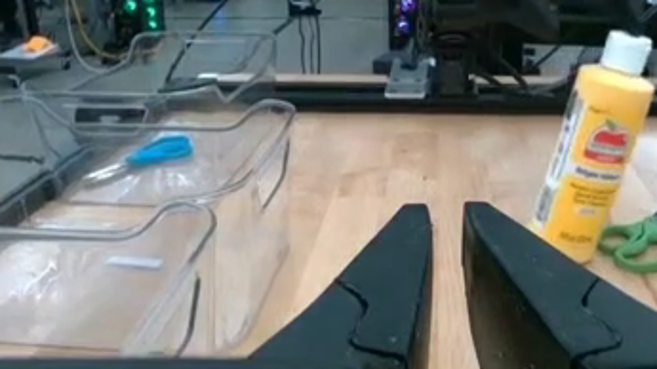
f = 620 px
(1) To get the tool pointing straight at the green-handled scissors @ (629, 240), which way do I go and by how much, in cm? No need to be exact.
Solution: 17 right, 19 down
(2) Is the bottle @ (612, 96) to your left, gripper-wise?
Solution: no
(3) From the fingertips, how far forward (along the gripper axis) is the bottle @ (612, 96), in cm? No need to be exact. Number only.
Solution: 27
(4) Measured only along the gripper's pointing direction, how far away from the fingertips is the green-handled scissors @ (629, 240), in cm? No need to be exact. Number only.
Solution: 31
